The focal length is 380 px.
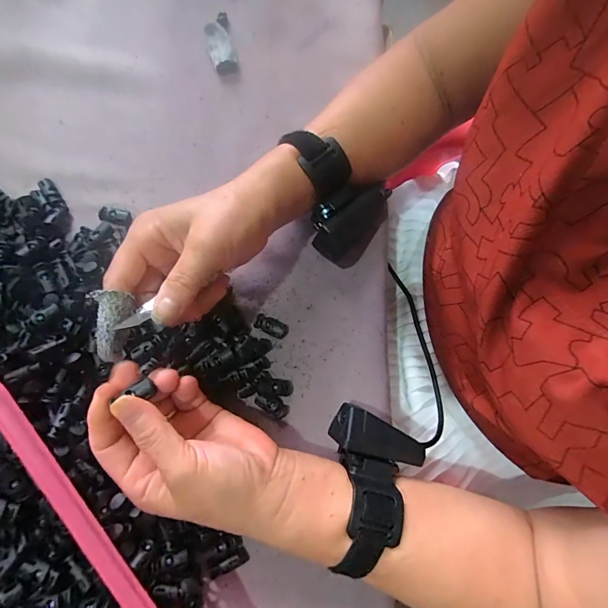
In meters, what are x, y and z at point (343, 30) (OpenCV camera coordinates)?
(0.042, -0.289, 0.404)

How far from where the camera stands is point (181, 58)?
396mm

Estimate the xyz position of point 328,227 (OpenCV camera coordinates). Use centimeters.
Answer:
(2.0, -6.1, 30.3)

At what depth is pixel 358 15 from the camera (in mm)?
406

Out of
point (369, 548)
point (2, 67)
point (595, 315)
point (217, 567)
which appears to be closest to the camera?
point (595, 315)

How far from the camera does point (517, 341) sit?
0.228m

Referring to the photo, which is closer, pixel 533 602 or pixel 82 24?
pixel 533 602

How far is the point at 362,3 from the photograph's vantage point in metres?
0.409

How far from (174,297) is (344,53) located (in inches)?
13.00

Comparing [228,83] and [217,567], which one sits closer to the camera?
[217,567]

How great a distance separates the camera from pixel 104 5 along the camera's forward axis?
414 mm

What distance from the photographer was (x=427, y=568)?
0.246m

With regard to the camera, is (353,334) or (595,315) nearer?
(595,315)

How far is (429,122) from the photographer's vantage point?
0.327 metres

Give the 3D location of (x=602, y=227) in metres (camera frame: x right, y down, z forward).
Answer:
(0.156, -0.040, 0.200)

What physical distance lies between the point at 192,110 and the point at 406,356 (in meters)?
0.334

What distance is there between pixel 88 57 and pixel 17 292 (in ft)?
0.868

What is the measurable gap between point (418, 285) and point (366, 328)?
0.099 m

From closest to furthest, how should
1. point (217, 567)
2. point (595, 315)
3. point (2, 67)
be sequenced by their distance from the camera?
point (595, 315)
point (217, 567)
point (2, 67)

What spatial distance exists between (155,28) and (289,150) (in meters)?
0.247

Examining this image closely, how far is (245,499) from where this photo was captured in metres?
0.229

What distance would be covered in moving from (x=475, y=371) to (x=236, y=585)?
25.3 cm

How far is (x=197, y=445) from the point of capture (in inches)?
9.18
